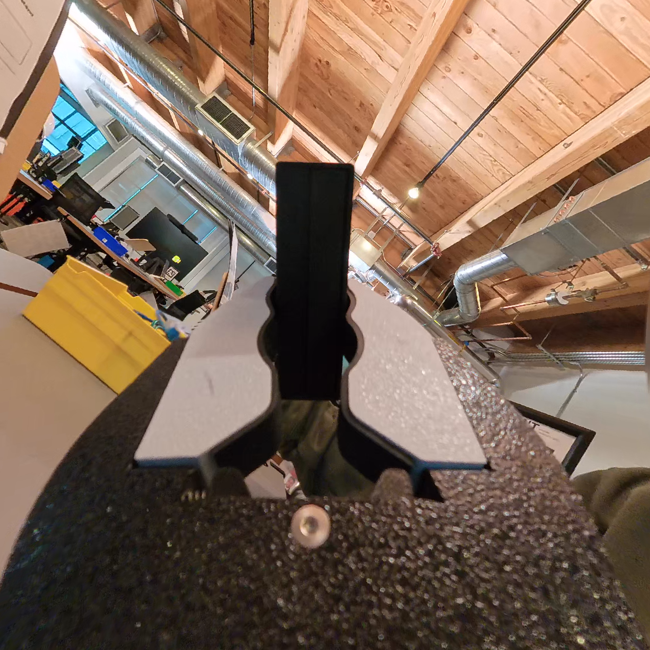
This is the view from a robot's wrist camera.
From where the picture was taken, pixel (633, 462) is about 2.49 meters away.
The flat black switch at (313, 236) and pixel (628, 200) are 2.23 meters apart.
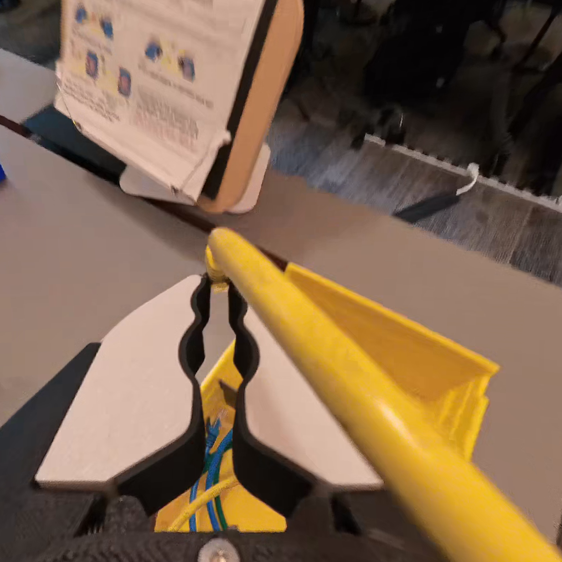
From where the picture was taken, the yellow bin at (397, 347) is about 0.40 meters away.
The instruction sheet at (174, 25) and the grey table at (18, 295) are 0.38 meters apart.
